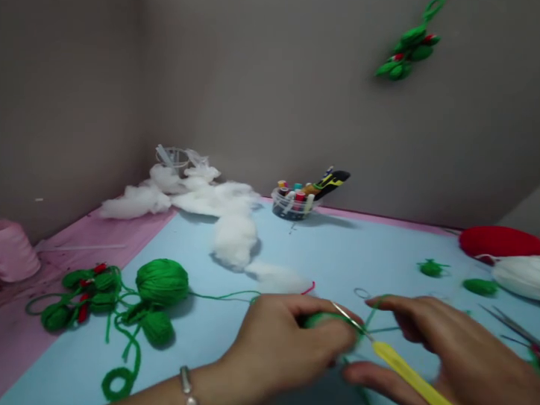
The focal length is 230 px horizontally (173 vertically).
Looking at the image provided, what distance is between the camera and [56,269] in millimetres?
274

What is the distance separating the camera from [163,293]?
26.1 centimetres

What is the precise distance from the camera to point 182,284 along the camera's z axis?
0.902 ft

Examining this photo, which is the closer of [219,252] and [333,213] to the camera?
[219,252]

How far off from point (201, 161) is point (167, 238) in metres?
0.266

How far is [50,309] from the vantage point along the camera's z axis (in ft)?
0.694

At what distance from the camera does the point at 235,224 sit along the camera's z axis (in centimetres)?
40.2

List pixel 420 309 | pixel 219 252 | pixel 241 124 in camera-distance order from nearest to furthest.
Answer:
1. pixel 420 309
2. pixel 219 252
3. pixel 241 124

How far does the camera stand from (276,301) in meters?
0.224

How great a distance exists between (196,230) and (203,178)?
0.551ft

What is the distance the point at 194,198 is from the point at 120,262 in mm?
218

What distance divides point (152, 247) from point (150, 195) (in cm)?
13.5

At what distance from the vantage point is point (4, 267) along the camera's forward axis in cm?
22.0

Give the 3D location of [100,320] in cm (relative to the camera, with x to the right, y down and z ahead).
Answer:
(-18.9, 18.5, 24.1)

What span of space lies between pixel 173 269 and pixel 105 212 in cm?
22.4

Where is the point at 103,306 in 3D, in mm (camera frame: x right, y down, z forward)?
(-189, 167, 244)

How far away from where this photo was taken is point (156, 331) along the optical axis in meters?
0.235

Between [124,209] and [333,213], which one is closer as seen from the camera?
[124,209]

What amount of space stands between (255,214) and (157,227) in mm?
219

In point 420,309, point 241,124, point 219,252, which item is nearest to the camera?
point 420,309

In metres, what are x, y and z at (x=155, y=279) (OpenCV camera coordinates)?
(-0.130, 0.122, 0.260)

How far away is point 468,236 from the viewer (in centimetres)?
58.5

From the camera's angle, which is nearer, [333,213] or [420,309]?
[420,309]
